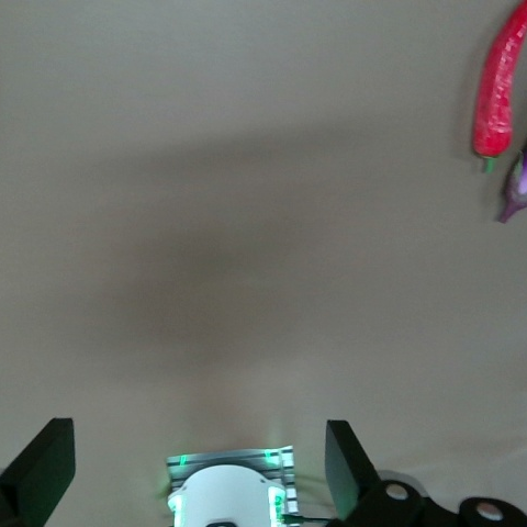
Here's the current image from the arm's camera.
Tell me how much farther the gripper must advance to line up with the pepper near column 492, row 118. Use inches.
10.5
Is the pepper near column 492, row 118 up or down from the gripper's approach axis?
up
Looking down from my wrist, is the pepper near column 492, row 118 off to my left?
no
